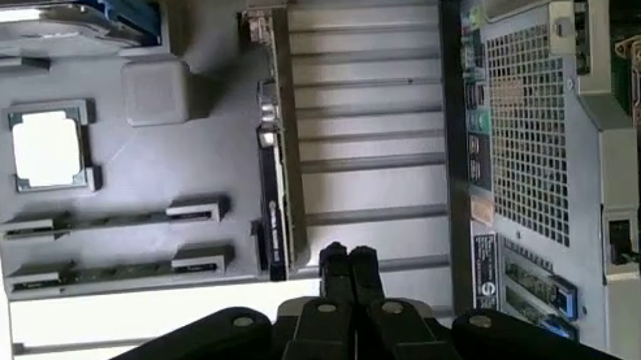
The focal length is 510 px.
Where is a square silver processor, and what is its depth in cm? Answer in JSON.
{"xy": [47, 130], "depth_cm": 34.2}
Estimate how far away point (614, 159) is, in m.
0.218
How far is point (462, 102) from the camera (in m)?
0.365
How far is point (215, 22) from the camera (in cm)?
36.1
